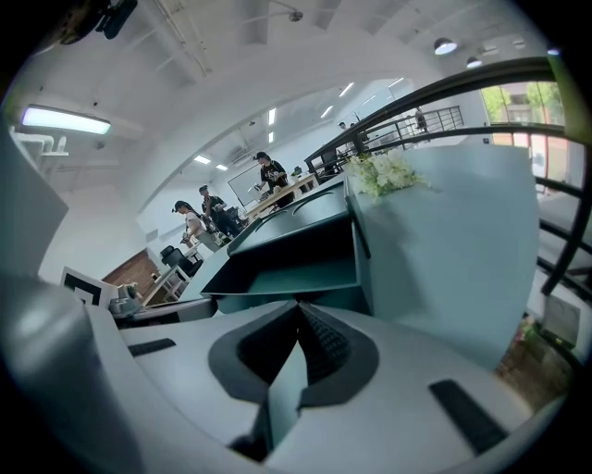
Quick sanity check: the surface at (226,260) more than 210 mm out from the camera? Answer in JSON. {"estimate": true}
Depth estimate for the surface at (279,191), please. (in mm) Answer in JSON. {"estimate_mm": 2104}
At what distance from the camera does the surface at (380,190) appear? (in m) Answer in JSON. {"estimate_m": 0.278}
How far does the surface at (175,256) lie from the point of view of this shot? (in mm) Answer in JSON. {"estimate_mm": 2512}
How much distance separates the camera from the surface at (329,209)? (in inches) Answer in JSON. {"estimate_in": 6.9}
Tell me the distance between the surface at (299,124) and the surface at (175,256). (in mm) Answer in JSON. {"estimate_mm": 5873}
